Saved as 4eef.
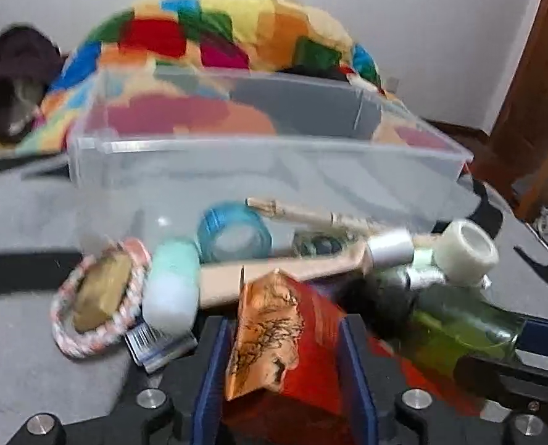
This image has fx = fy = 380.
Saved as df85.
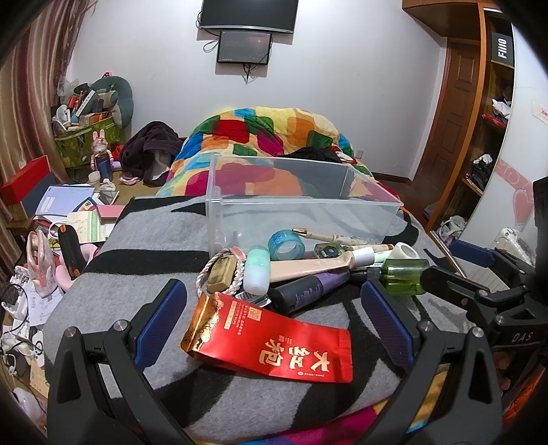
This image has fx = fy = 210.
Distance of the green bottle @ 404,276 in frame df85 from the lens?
around 18.3 cm

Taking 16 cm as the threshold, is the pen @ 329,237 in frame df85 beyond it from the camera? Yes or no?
yes

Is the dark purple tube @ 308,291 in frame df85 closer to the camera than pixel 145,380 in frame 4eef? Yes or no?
no

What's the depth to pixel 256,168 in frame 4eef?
around 19.9 cm

